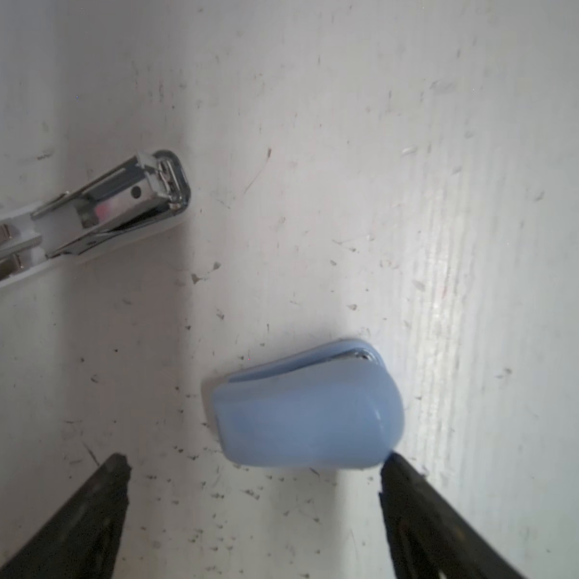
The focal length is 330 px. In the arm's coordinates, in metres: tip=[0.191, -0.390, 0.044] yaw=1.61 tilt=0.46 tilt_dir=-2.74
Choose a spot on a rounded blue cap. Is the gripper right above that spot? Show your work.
Rounded blue cap: pixel (307, 406)
Where the gripper would land: (253, 455)
Offset right in the image ≈ 0.017 m
Offset up in the image ≈ 0.016 m
Image right, in the arm's axes = (cos(yaw), sin(yaw)) = (cos(1.61), sin(1.61)) = (-0.039, 0.999)
Image up, in the arm's axes = (-sin(yaw), cos(yaw)) = (-0.999, -0.039)
Move = offset right × image right + offset up × image up = 0.017 × (-0.039, 0.999) + 0.016 × (-0.999, -0.039) = (-0.017, 0.016) m
New position = tip + move = (0.191, -0.390) + (-0.017, 0.016) = (0.174, -0.374) m
Distance to move = √((-0.017)² + 0.016²) = 0.023 m
Lined up (within 0.02 m)? 0.023 ≥ 0.02, so no
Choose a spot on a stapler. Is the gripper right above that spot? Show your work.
Stapler: pixel (31, 235)
Where the gripper would land: (253, 455)
Offset right in the image ≈ -0.084 m
Offset up in the image ≈ 0.066 m
Image right, in the arm's axes = (cos(yaw), sin(yaw)) = (cos(1.61), sin(1.61)) = (-0.039, 0.999)
Image up, in the arm's axes = (-sin(yaw), cos(yaw)) = (-0.999, -0.039)
Move = offset right × image right + offset up × image up = -0.084 × (-0.039, 0.999) + 0.066 × (-0.999, -0.039) = (-0.063, -0.086) m
New position = tip + move = (0.191, -0.390) + (-0.063, -0.086) = (0.128, -0.476) m
Distance to move = √((-0.063)² + (-0.086)²) = 0.107 m
Lined up (within 0.02 m)? 0.107 ≥ 0.02, so no
